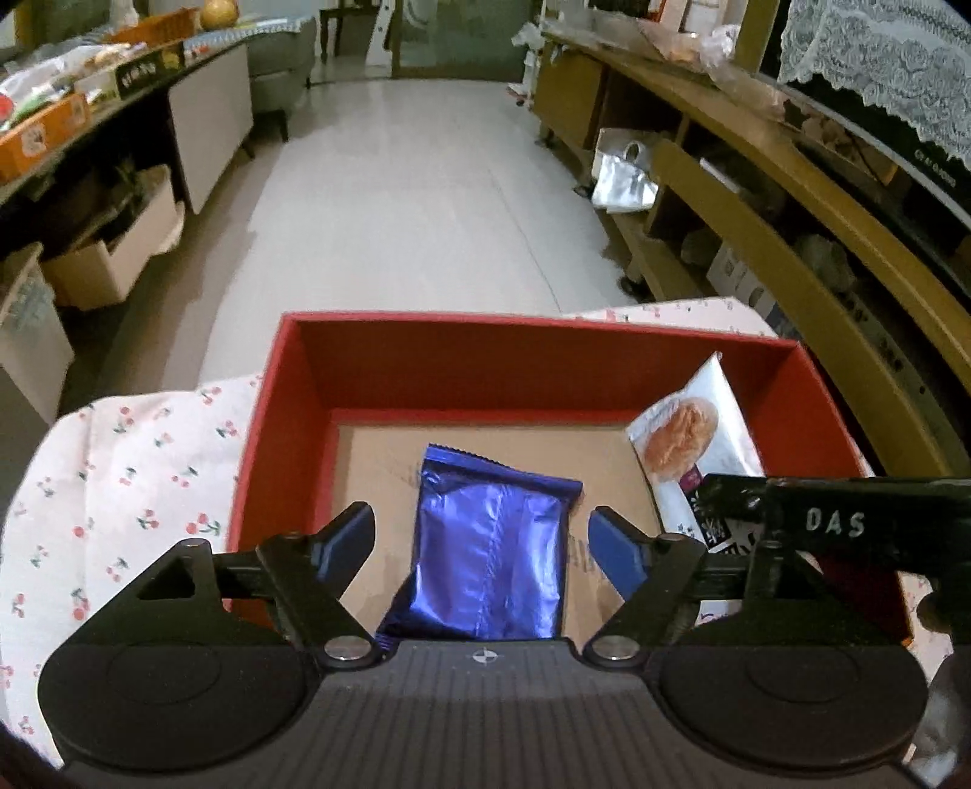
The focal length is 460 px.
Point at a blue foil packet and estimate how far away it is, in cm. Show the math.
Location: (487, 576)
Edge pixels: (413, 546), (564, 586)
Apparent size = √((564 − 413)² + (586 − 546)²) = 156 px
Physical size ≈ 6.8 cm
Distance = focal length × physical size / apparent size = 460 × 6.8 / 156 = 20.1 cm
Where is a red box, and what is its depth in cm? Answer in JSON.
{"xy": [338, 368], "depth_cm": 21.4}
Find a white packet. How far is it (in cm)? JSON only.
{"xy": [692, 434], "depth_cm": 19.9}
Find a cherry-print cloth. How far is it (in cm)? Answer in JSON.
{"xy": [126, 477], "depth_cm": 19.2}
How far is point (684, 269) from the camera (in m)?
0.669
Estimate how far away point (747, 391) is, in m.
0.255
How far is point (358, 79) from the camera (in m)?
1.794
